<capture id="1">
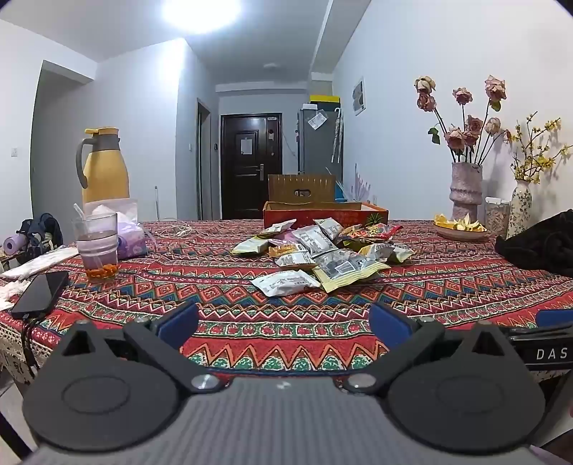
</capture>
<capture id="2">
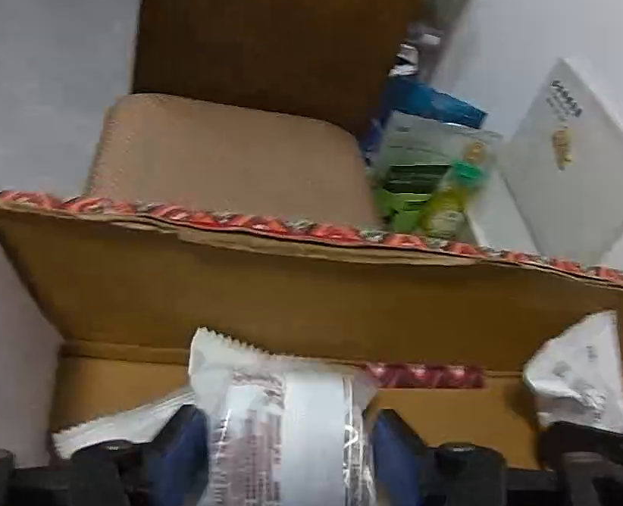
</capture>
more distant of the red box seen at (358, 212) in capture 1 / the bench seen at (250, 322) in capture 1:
the red box
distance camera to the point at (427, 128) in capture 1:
1.2 metres
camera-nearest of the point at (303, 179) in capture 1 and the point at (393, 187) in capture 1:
the point at (303, 179) in capture 1
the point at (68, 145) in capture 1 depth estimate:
2.6 metres
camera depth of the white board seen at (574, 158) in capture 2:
1.0 metres
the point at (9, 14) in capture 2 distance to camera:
1.7 metres
